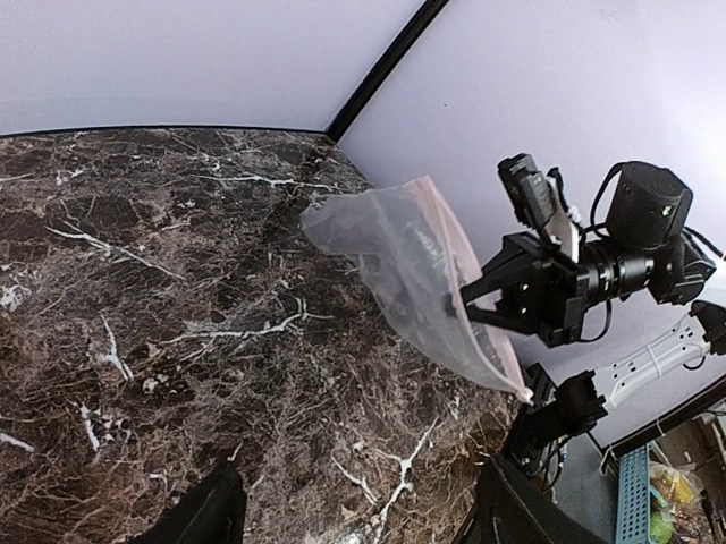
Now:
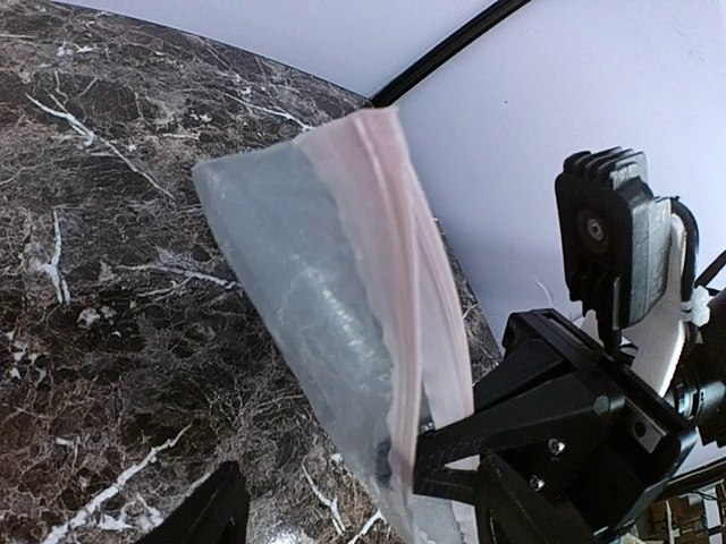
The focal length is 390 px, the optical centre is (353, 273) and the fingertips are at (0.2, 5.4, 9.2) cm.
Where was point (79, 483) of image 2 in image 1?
[173, 502]
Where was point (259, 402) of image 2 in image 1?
[288, 417]
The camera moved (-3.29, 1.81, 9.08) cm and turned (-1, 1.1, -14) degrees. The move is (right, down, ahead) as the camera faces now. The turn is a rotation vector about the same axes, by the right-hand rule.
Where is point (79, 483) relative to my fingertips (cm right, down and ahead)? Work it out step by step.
Match in image 1: (173, 502)
Lens distortion: too large to triangulate
Depth ≈ 16.1 cm
Right of the camera ≈ -15.6 cm
Down from the camera ≈ 11.9 cm
From the fingertips = (right, down, depth) - fingertips = (-15.6, 11.9, 16.1) - (0.2, 5.4, 9.2) = (-15.8, 6.5, 6.9) cm
Between the fingers? no
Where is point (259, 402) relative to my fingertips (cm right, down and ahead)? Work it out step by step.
Match in image 1: (288, 417)
Lens distortion: too large to triangulate
Depth ≈ 28.0 cm
Right of the camera ≈ -7.2 cm
Down from the camera ≈ 9.8 cm
From the fingertips = (right, down, depth) - fingertips = (-7.2, 9.8, 28.0) - (0.2, 5.4, 9.2) = (-7.4, 4.4, 18.8) cm
Between the fingers? no
